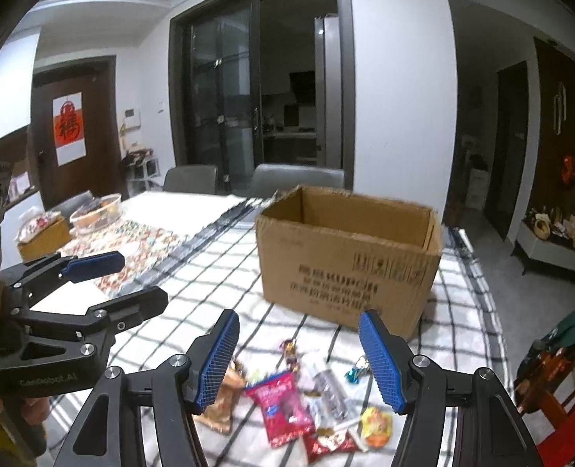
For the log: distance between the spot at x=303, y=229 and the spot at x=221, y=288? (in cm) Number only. 21.9
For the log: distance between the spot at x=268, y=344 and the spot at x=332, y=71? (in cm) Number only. 160.0
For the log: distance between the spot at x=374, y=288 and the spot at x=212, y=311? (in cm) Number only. 25.1
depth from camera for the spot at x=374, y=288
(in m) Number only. 0.261
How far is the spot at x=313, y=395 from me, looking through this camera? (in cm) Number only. 22.1
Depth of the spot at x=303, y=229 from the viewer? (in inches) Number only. 10.8
